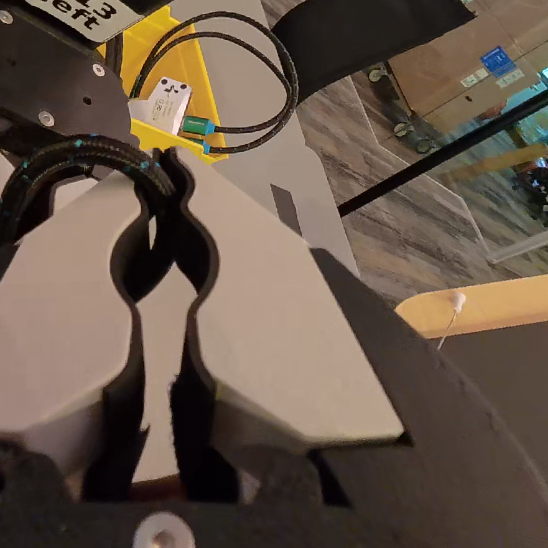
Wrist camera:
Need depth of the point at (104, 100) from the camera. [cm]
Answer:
17.8 cm
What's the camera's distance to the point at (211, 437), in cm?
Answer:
8.0 cm
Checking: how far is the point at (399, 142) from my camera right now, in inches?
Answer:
158.2 in
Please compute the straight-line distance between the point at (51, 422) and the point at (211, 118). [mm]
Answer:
490 mm
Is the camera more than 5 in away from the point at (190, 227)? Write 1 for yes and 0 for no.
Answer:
0
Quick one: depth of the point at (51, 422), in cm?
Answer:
6.3 cm
